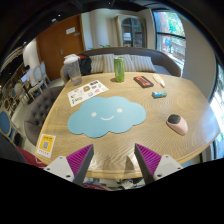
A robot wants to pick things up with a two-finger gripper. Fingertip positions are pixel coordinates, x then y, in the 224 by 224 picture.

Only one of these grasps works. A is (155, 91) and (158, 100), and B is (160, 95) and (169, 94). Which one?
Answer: A

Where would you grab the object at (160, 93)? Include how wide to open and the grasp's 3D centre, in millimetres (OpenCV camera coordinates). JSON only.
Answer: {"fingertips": [[161, 91], [169, 98]], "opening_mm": 70, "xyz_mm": [282, -90, 399]}

